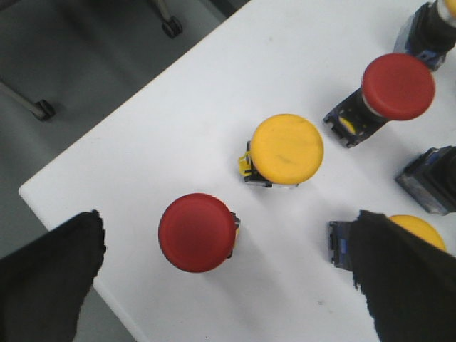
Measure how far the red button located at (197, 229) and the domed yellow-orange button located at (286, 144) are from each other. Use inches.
About 2.5 in.
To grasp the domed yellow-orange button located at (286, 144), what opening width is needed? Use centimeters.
I'd put it at 3.8 cm.
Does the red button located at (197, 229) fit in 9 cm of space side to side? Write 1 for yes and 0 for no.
1
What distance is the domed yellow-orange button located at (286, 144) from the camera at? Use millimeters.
Depth: 181 mm.
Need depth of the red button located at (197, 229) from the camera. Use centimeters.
I'd say 17.2 cm.
